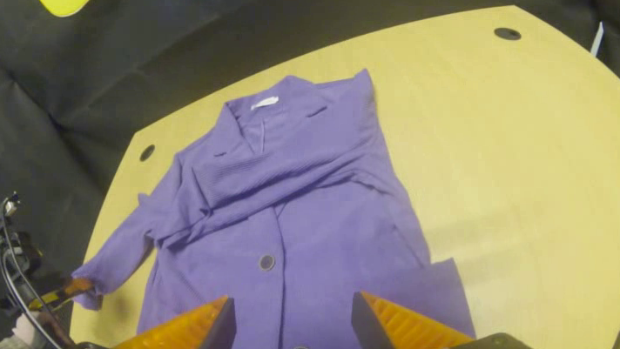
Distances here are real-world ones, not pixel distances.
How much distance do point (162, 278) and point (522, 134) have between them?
53.1cm

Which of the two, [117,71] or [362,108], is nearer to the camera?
[362,108]

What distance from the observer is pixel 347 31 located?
0.53m

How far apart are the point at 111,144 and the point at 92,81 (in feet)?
0.86

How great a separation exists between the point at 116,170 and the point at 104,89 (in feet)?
1.15

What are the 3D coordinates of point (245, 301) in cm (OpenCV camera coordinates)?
(-6.8, 15.8, 27.0)

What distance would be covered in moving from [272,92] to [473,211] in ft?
1.33

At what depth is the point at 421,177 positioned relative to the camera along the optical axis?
0.968ft

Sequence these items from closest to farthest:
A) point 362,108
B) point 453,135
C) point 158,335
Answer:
point 158,335 → point 453,135 → point 362,108

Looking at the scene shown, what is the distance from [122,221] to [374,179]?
1.697 ft

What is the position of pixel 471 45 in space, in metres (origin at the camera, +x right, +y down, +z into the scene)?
(0.297, -0.258, 0.392)

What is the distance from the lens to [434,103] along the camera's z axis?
1.148 feet

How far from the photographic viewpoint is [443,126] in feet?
1.05

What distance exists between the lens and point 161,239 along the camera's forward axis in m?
0.36

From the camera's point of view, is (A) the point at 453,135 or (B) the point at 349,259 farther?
(A) the point at 453,135

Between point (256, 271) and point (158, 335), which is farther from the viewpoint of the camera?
point (256, 271)

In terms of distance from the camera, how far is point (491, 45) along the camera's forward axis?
1.221 feet

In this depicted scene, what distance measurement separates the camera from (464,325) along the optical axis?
0.571 feet

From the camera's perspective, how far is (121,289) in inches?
14.88

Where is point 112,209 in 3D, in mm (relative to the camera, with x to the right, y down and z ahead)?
(-467, 96, 543)

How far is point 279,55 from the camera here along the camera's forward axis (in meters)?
0.58

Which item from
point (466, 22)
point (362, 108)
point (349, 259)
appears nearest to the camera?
point (349, 259)

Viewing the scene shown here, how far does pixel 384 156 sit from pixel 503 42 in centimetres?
37.1
